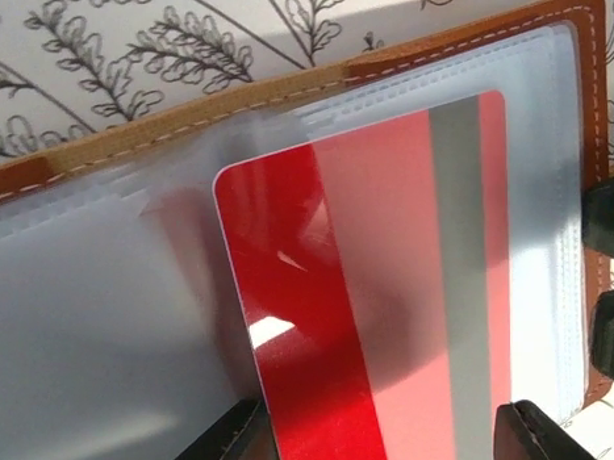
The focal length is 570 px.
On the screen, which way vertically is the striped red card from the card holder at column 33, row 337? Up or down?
up
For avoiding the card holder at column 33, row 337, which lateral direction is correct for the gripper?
right
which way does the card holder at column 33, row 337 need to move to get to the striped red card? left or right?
right
